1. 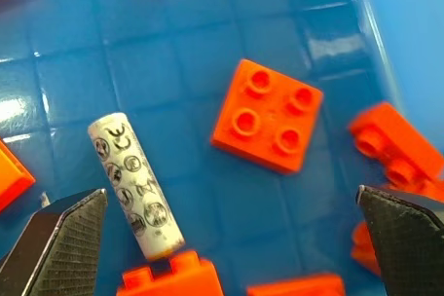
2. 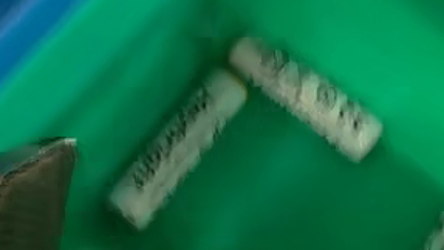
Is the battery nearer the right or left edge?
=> right
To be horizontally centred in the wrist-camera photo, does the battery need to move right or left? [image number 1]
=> right
